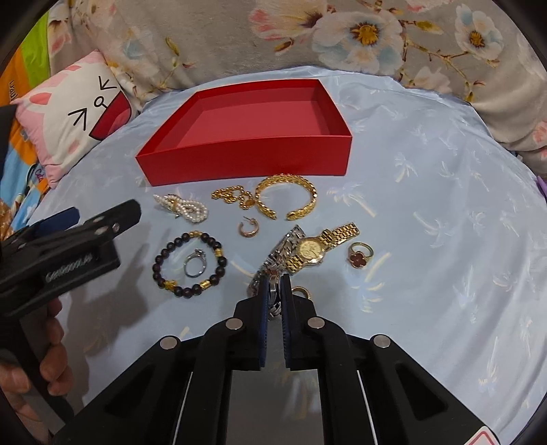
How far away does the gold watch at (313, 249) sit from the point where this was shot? About 16.2 centimeters.
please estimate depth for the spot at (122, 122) It's about 45.8 centimeters away.
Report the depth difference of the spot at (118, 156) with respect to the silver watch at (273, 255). Depth difference is 15.7 centimeters.
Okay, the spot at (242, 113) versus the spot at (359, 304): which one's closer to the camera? The spot at (359, 304), by the look of it.
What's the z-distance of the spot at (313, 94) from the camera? The spot at (313, 94) sits about 34.0 centimeters away.
